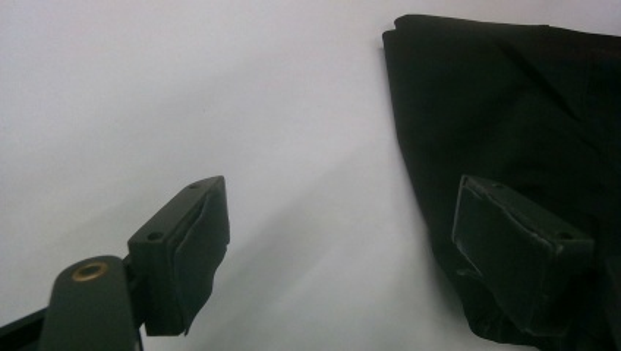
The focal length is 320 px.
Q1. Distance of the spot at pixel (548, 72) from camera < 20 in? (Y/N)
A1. Y

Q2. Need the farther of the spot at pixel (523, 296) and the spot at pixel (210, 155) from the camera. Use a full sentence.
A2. From the camera's viewpoint, the farther of the spot at pixel (523, 296) and the spot at pixel (210, 155) is the spot at pixel (210, 155).

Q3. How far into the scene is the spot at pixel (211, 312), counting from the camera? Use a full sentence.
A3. The estimated depth of the spot at pixel (211, 312) from the camera is 4.8 in.

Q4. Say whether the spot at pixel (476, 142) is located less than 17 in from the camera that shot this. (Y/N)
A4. Y

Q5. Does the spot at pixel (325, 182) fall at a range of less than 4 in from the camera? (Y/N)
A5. N

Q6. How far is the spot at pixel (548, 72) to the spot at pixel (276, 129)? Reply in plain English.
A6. Straight-line distance, the spot at pixel (548, 72) to the spot at pixel (276, 129): 7.6 in.

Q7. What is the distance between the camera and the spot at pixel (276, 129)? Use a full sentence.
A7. The spot at pixel (276, 129) lies at roughly 6.6 in from the camera.

